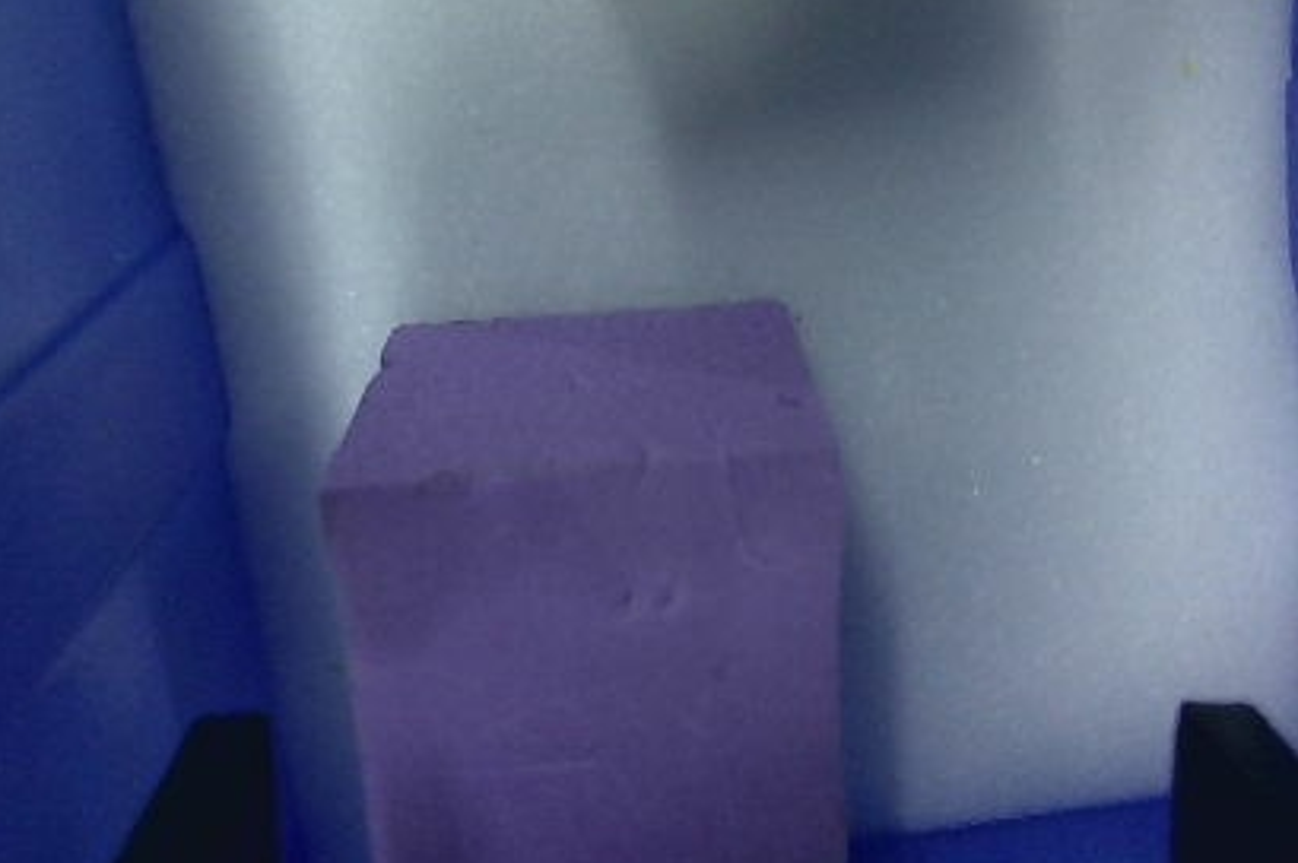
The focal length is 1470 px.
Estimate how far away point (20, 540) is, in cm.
16.5
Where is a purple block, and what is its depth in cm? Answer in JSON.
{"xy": [585, 509], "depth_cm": 17.1}
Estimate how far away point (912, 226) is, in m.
0.22
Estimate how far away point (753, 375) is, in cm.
19.4
